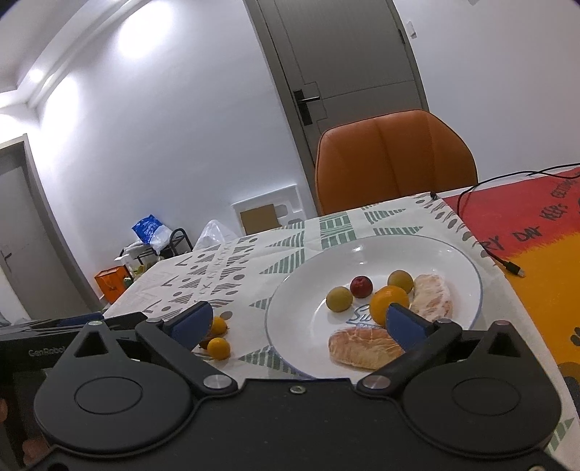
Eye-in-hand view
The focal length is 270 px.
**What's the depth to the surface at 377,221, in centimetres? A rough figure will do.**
The depth is 44 cm.

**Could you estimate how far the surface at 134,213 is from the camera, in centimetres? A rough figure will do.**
It's roughly 195 cm from the lens.

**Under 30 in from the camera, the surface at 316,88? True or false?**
false

